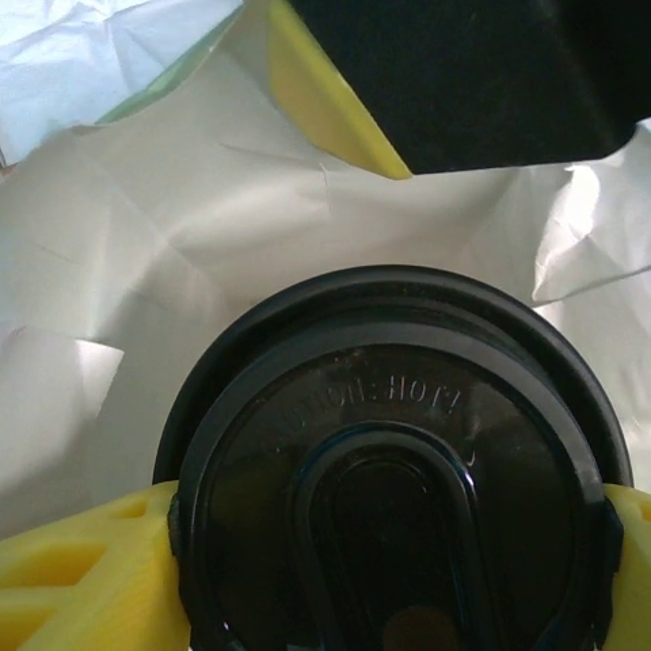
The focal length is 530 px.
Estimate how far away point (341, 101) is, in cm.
8.6
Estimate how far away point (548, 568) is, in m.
0.08
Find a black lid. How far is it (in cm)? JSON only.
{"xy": [392, 478], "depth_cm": 8.0}
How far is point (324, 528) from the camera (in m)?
0.08
